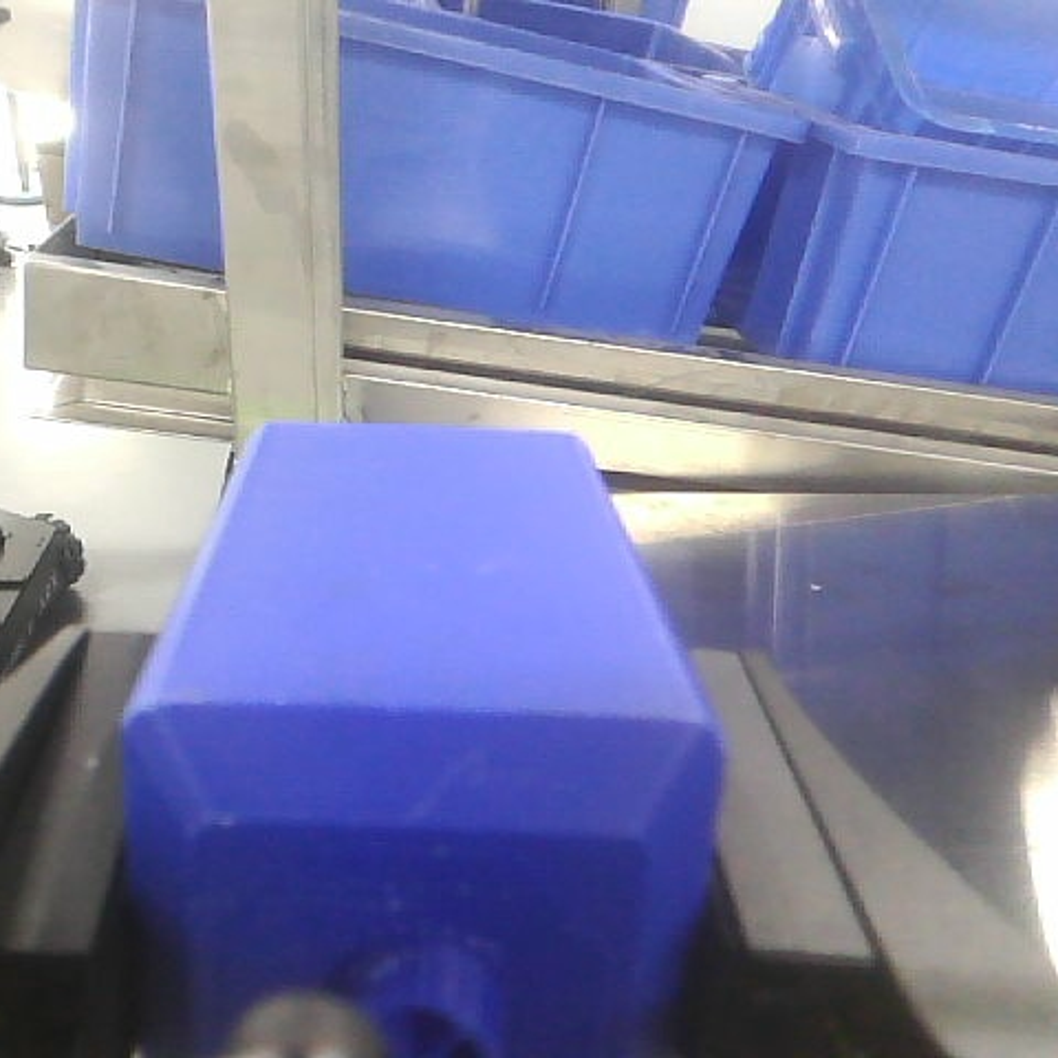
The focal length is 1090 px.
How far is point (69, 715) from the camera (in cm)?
9.8
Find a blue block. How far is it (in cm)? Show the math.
Position in the image: (419, 706)
Edges: (124, 735), (719, 747)
Size in pixels = sqrt((719 - 124)^2 + (747 - 735)^2) = 595 px
Actual size ≈ 3.9 cm
Depth = focal length * actual size / size in pixels = 1090 * 3.9 / 595 = 7.1 cm
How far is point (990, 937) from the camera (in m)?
0.071
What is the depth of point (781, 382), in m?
0.687
